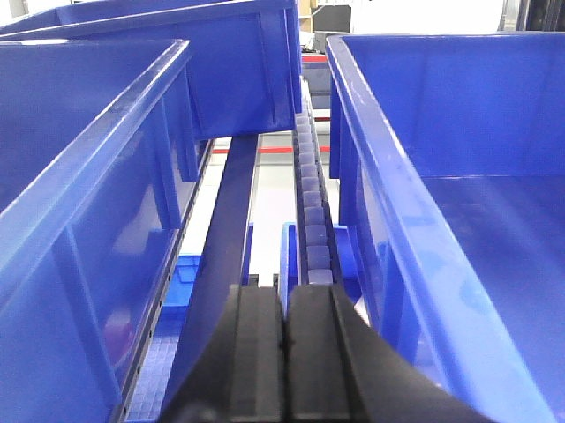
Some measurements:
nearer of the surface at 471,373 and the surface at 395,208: The surface at 471,373
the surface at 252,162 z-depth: 60cm
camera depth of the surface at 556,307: 35cm
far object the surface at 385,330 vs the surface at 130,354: The surface at 130,354
